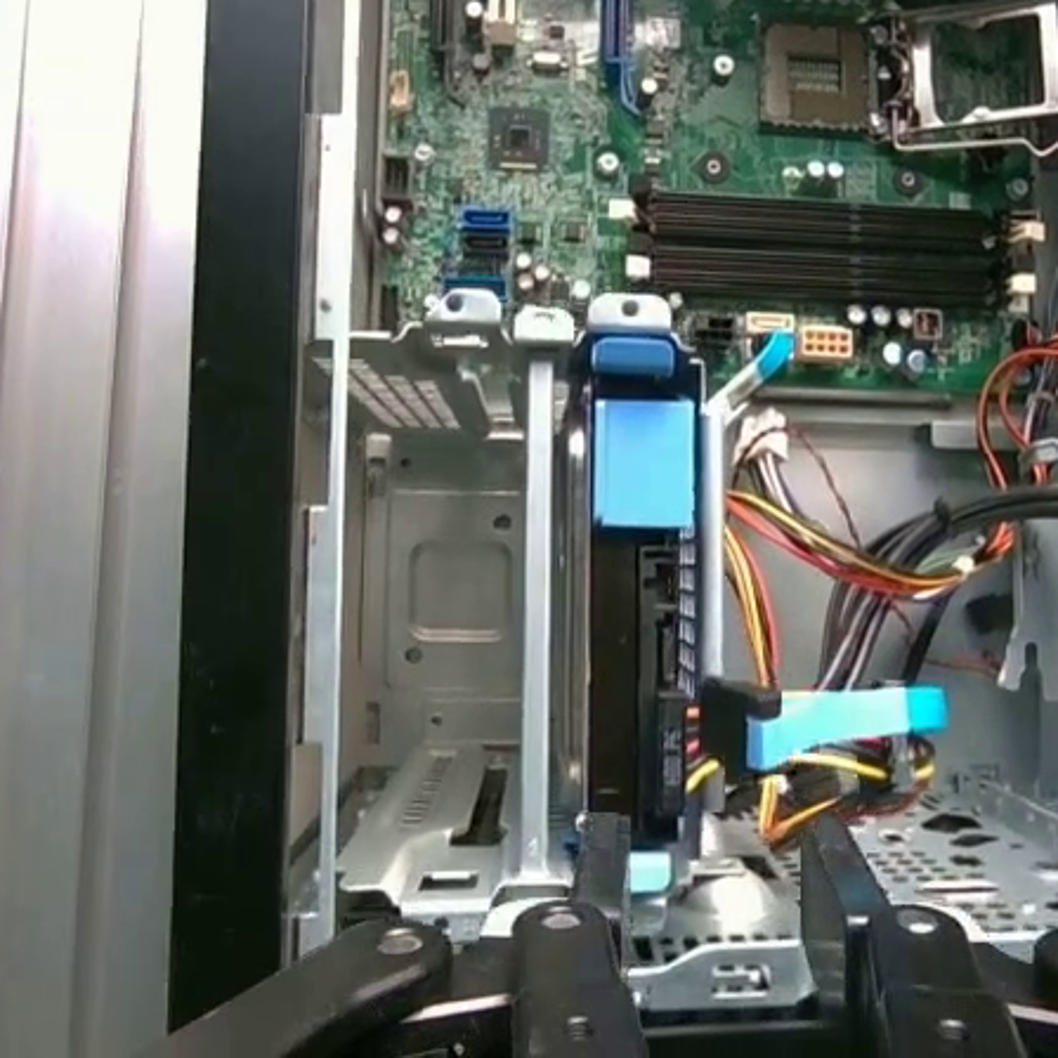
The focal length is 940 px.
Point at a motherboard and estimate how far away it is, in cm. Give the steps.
Location: (636, 107)
Edge pixels: (383, 159), (1030, 159)
Size in the image = 1030 - 383 = 647 px
Real size ≈ 24.0 cm
Depth = focal length * real size / size in the image = 940 * 24.0 / 647 = 34.9 cm
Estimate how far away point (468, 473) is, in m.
0.34
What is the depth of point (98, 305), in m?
0.34
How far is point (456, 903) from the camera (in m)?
0.18
